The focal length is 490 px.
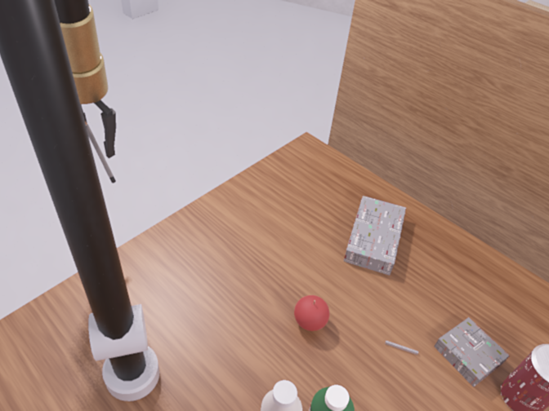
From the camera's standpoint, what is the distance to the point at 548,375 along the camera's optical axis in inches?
28.32

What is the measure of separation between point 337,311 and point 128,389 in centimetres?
38.7

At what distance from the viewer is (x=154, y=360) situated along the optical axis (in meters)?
0.78

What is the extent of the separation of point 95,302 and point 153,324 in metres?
0.28

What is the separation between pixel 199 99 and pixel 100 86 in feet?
7.02

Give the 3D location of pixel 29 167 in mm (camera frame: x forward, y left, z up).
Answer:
(2290, 1165, 181)

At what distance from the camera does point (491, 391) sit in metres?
0.82

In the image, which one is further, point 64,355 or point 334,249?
point 334,249

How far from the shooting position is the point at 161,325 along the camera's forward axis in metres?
0.86

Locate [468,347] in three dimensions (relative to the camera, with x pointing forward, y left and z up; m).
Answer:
(0.844, -0.326, -0.240)

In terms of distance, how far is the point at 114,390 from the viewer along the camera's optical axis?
743 mm

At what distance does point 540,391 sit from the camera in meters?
0.74

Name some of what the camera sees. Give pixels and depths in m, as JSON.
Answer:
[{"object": "pencil", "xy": [100, 153], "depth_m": 0.819}, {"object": "can", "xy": [540, 379], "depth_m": 0.727}, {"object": "box", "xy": [470, 351], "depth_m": 0.839}]

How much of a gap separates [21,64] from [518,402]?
81.9cm

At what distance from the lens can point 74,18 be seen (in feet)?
1.88

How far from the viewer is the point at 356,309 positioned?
0.91 meters

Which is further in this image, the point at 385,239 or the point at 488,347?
the point at 385,239
